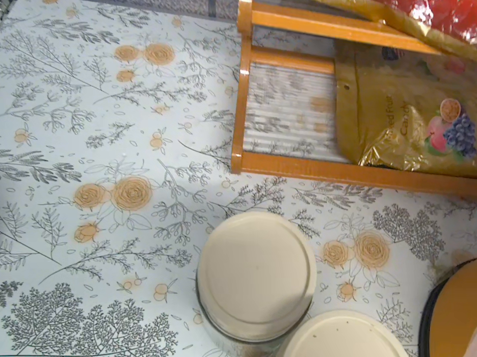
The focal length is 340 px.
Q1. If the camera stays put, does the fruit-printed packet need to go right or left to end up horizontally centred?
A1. Left.

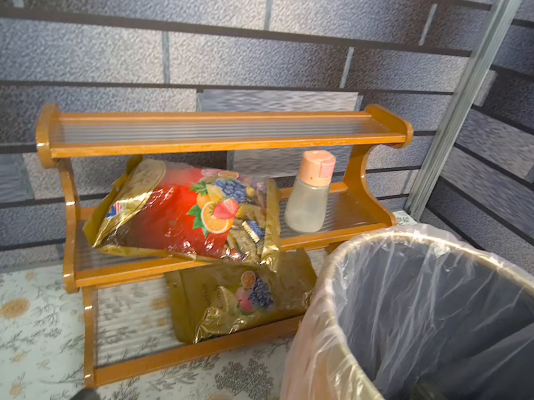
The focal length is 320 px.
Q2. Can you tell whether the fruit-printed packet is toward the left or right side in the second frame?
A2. Left.

